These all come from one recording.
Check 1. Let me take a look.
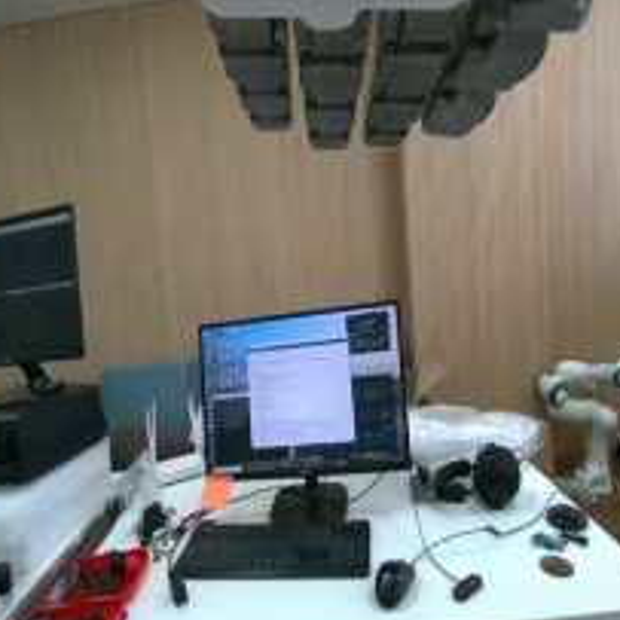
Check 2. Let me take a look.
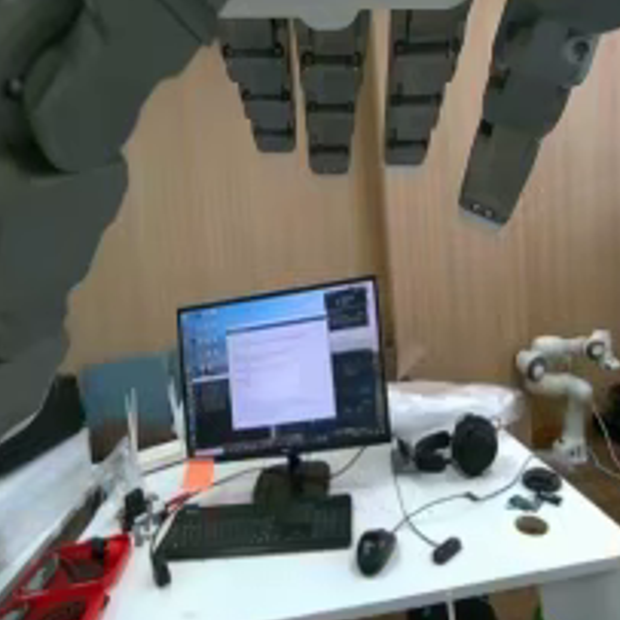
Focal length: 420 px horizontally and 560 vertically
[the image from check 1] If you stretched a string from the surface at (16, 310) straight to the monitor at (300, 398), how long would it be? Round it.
Looks like 3 feet.
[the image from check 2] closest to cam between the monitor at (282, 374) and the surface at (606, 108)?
That's the monitor at (282, 374).
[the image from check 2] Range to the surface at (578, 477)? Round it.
Depth: 8 feet.
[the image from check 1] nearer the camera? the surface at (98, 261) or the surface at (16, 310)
The surface at (16, 310) is the nearer one.
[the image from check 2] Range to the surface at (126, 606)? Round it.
It's 3 feet away.
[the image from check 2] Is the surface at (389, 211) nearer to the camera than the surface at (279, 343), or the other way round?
It looks like the surface at (279, 343) is nearer.
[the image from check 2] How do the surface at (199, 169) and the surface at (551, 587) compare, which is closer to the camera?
I'd say the surface at (551, 587).
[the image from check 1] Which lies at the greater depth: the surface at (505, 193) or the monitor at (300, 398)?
That would be the surface at (505, 193).
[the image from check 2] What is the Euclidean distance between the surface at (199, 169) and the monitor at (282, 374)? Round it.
Close to 6 feet.
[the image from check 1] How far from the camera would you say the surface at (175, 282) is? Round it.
Looks like 9 feet.
